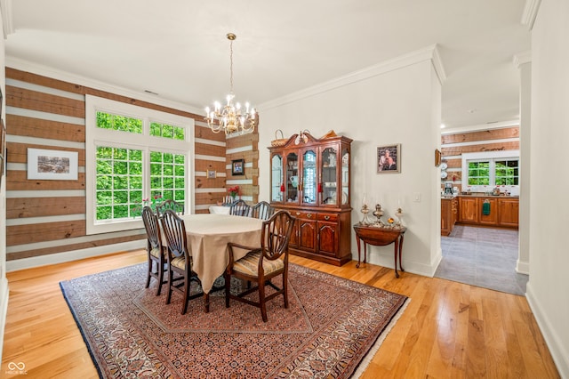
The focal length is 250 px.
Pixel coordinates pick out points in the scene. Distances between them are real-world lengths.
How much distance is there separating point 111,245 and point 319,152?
398 centimetres

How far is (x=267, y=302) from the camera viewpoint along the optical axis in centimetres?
264

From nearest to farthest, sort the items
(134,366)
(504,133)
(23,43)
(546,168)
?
(134,366)
(546,168)
(23,43)
(504,133)

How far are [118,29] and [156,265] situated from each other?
3.12 meters

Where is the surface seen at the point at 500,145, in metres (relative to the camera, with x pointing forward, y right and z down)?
(7.17, 6.14, -1.25)

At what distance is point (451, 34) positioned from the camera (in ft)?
9.77

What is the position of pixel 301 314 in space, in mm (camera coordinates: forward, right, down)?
(2391, 164, 1180)

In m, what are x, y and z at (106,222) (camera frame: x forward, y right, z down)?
(4.44, -3.13, 0.58)

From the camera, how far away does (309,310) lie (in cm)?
246

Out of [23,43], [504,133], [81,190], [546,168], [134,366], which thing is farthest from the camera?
[504,133]

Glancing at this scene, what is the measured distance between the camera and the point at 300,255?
14.1 feet

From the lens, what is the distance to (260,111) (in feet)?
18.2

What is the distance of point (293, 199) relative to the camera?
4.48m

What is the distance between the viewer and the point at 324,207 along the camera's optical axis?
3.97m

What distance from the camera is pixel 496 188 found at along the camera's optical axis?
289 inches

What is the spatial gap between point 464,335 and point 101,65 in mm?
5443

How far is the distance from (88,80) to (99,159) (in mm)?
1308

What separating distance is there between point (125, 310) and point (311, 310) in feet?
5.92

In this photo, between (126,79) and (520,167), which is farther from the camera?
(126,79)

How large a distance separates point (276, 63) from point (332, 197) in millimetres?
2175

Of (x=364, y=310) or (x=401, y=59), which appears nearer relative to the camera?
(x=364, y=310)

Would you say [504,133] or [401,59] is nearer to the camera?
[401,59]

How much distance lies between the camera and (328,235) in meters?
3.90
